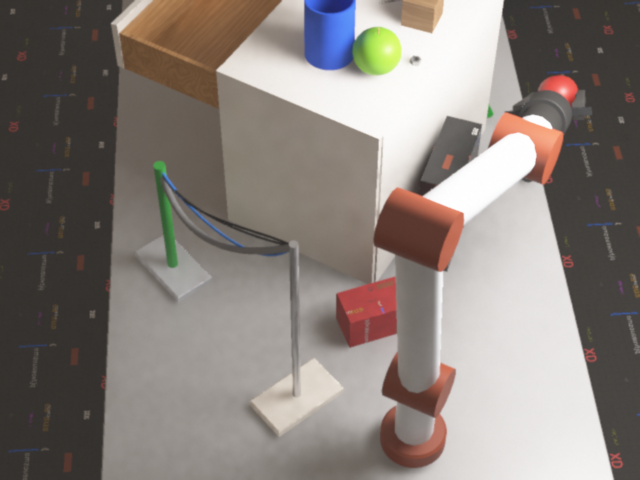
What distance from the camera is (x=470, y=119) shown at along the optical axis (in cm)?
229.5

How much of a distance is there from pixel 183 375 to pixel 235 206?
32.9 centimetres

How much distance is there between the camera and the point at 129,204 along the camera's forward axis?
2.293 metres

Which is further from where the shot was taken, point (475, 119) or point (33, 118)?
point (33, 118)

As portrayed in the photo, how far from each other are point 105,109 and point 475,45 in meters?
1.507

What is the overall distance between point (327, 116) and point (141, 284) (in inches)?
18.63

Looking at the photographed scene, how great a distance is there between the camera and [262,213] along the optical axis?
2200 mm

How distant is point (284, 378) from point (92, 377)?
0.941m

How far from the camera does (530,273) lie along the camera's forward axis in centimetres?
219.5

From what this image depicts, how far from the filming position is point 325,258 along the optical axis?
2194 millimetres

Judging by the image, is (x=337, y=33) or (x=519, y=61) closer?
(x=337, y=33)

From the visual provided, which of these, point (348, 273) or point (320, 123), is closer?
point (320, 123)

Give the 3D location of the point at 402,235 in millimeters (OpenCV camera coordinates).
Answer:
(95, -5, 1490)

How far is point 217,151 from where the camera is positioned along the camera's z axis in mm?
2376

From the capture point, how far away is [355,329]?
206.1cm

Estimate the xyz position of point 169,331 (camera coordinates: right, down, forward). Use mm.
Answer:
(-246, 150, 2117)

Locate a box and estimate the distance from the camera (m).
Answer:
(367,312), 2.056 m

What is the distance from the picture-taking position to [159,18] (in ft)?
7.169
